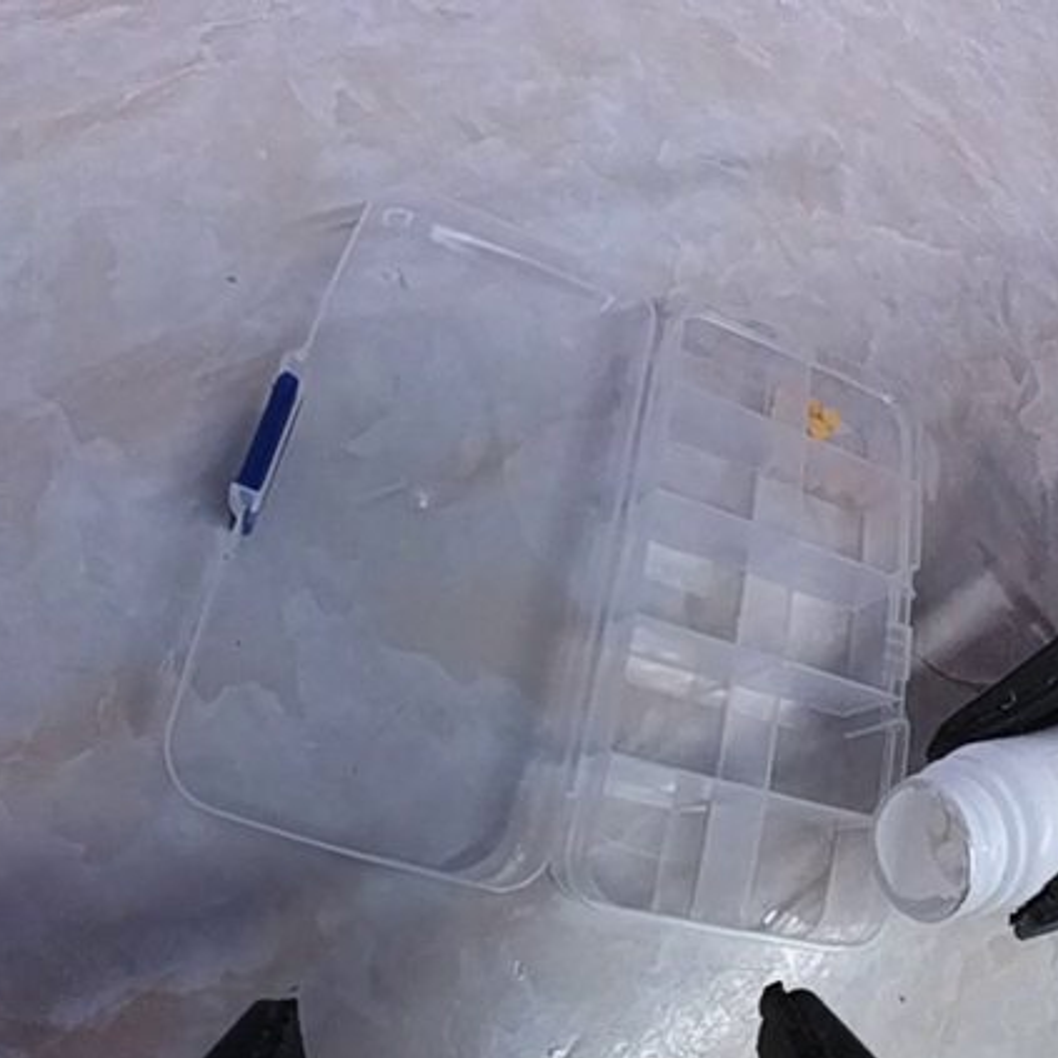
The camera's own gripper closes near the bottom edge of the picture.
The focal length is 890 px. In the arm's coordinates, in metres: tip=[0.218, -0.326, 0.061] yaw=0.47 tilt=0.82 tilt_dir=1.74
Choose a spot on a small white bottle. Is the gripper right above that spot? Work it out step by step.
Small white bottle: at (984, 826)
Where the gripper would land: (437, 988)
Gap right in the image: about 0.079 m
Gap up in the image: about 0.023 m
Image right, in the arm's axes = (cos(yaw), sin(yaw)) = (cos(0.47), sin(0.47)) = (0.892, 0.453)
Image up, in the arm's axes = (-sin(yaw), cos(yaw)) = (-0.453, 0.892)
Move = gap right * image right + gap up * image up = 0.079 * (0.892, 0.453) + 0.023 * (-0.453, 0.892) = (0.060, 0.056) m
Goal = tip + move = (0.218, -0.326) + (0.060, 0.056) = (0.278, -0.270) m
Distance to move = sqrt(0.060^2 + 0.056^2) = 0.082 m
Lined up (within 0.02 m)? 0.082 >= 0.02, so no
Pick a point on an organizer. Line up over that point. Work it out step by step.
Organizer: at (556, 606)
Where the gripper would land: (437, 988)
Gap right in the image: about 0.023 m
Gap up in the image: about 0.071 m
Image right, in the arm's axes = (cos(yaw), sin(yaw)) = (cos(0.47), sin(0.47)) = (0.892, 0.453)
Image up, in the arm's axes = (-sin(yaw), cos(yaw)) = (-0.453, 0.892)
Move = gap right * image right + gap up * image up = 0.023 * (0.892, 0.453) + 0.071 * (-0.453, 0.892) = (-0.012, 0.074) m
Goal = tip + move = (0.218, -0.326) + (-0.012, 0.074) = (0.206, -0.252) m
Distance to move = sqrt((-0.012)^2 + 0.074^2) = 0.075 m
Lined up before moving (within 0.02 m)? 0.075 >= 0.02, so no
